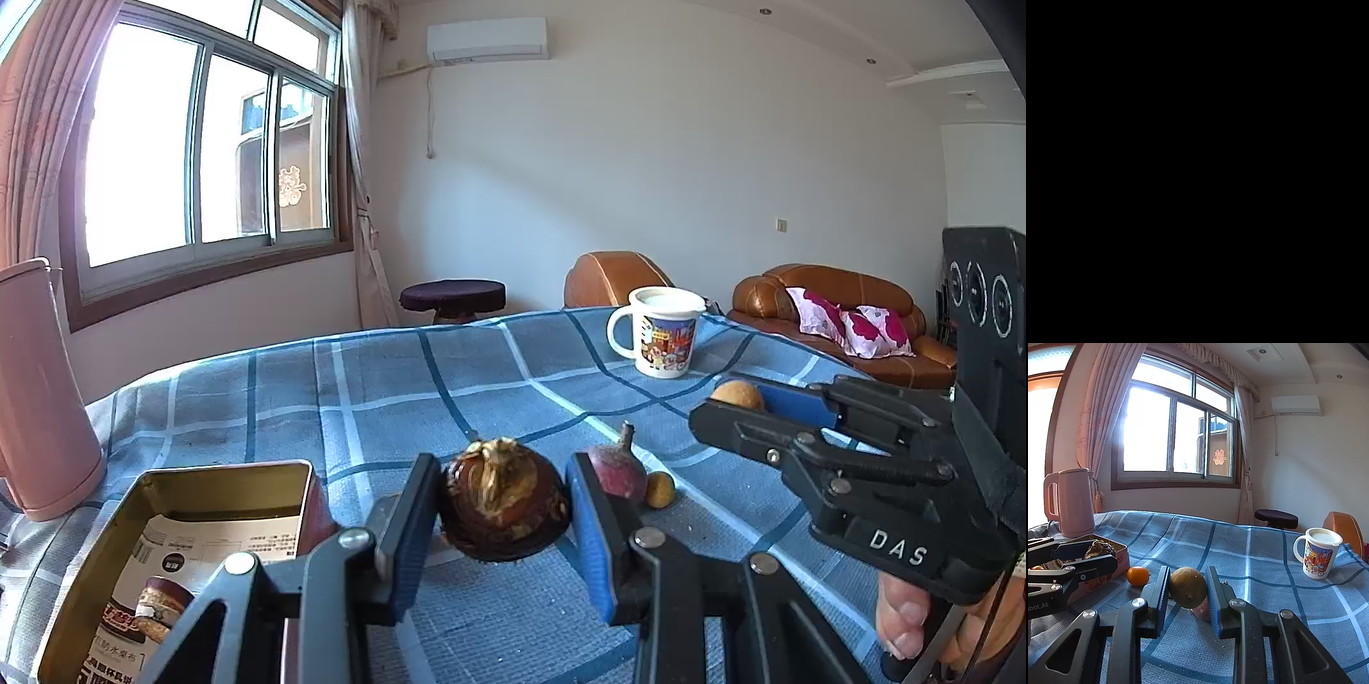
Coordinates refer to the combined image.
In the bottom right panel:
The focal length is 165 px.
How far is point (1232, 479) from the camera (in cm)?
225.0
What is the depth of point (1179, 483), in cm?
161.1
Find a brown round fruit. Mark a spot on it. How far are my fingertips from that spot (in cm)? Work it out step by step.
Where the fingertips would meet: at (1187, 573), depth: about 12.9 cm
Brown round fruit: at (1188, 586), depth: about 9.8 cm
Ahead = object depth - fingertip depth = 9.8 - 12.9 = -3.1 cm
Right of the fingertips: about 0.1 cm
Down from the fingertips: about 0.0 cm
Total distance = sqrt(ahead^2 + right^2 + down^2) = sqrt((-3.1)^2 + 0.1^2 + 0.0^2) = 3.1 cm
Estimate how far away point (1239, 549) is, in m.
0.406
